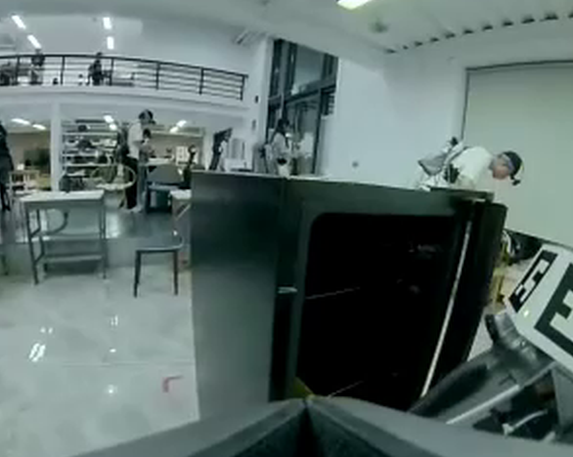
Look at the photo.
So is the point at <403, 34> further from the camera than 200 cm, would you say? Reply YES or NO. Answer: YES.
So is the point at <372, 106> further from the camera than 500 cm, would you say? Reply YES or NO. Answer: NO.
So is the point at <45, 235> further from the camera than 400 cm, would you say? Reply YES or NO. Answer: NO.
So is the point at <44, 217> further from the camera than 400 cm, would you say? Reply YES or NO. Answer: NO.
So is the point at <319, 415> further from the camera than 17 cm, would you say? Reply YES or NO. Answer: NO.
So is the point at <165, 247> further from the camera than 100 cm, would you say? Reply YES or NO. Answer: YES.
